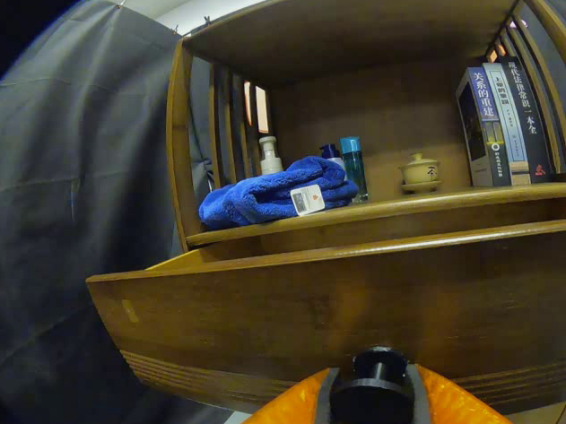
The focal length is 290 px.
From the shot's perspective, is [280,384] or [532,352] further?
[280,384]

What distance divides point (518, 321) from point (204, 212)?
0.398m

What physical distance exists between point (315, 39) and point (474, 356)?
0.630 meters

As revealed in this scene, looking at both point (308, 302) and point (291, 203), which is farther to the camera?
point (291, 203)

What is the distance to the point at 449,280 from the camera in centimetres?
10.5

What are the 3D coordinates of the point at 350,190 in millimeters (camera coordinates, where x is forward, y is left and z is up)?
(435, -99, 38)

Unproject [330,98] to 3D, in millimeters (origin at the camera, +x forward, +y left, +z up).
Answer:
(680, -97, 328)

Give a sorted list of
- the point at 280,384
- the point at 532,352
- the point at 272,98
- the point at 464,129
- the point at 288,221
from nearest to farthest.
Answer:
the point at 532,352
the point at 280,384
the point at 288,221
the point at 464,129
the point at 272,98

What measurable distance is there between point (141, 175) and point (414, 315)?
45.70 inches

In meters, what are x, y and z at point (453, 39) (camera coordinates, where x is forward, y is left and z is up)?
(0.459, -0.315, 0.458)

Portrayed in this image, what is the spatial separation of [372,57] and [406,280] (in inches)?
26.48

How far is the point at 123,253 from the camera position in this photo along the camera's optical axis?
0.966 m

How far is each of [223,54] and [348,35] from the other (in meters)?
0.248

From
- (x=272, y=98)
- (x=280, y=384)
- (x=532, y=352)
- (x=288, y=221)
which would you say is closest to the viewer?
(x=532, y=352)

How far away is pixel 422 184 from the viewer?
526 mm

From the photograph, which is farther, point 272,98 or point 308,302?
point 272,98

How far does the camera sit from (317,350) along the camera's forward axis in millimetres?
136

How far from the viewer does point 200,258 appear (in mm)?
383

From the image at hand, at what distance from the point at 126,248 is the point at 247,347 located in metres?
1.002

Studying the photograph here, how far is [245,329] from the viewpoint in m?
0.152

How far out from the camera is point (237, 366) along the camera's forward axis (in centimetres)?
16.2

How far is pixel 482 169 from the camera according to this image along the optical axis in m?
0.440

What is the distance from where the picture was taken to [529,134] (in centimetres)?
34.1
